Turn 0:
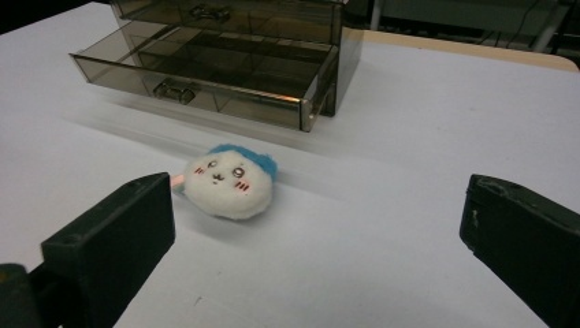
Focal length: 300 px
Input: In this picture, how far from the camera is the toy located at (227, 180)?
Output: ~7.5 inches
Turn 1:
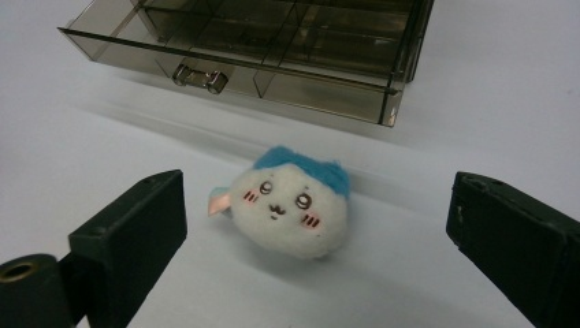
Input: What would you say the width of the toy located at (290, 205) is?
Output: ~2.5 inches
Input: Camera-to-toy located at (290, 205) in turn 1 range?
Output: ~5.6 inches
